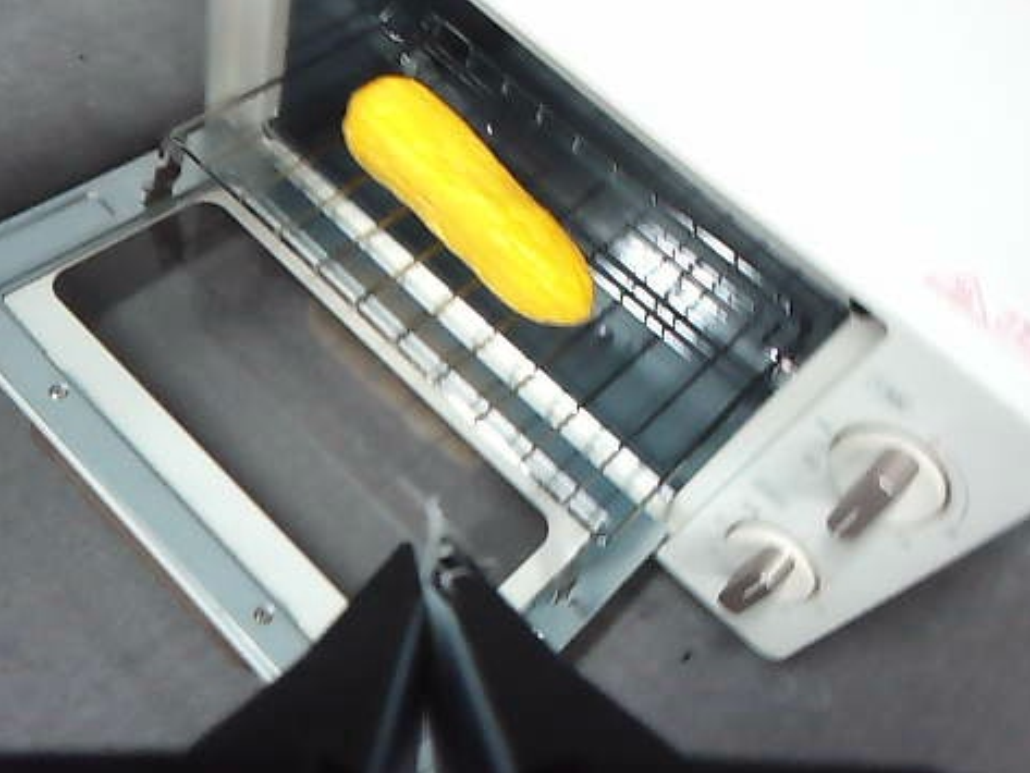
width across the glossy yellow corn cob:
3.9 cm
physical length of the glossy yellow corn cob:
13.1 cm
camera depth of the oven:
30.4 cm
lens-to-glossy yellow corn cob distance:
39.0 cm
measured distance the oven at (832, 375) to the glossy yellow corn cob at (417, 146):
18.0 cm
